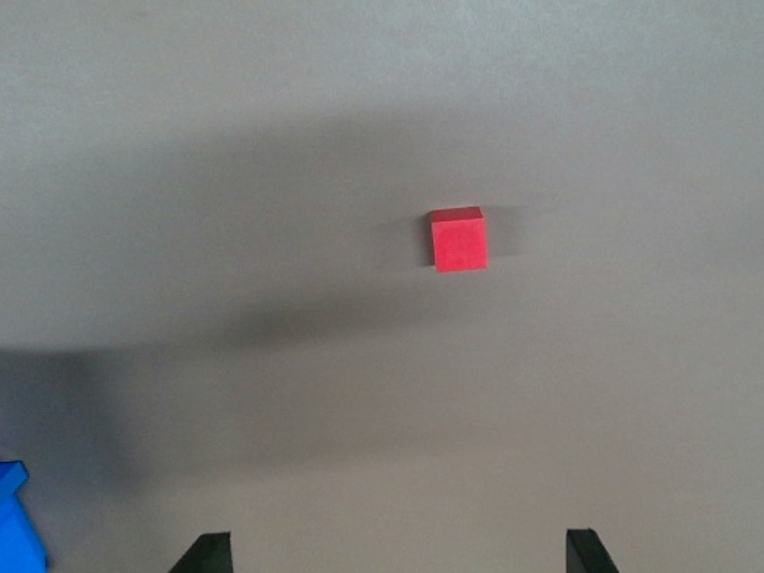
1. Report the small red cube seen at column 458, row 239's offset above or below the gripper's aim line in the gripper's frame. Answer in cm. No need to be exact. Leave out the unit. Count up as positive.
10
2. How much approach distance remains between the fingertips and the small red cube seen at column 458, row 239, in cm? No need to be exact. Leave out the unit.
23
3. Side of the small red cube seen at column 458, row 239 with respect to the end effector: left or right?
right
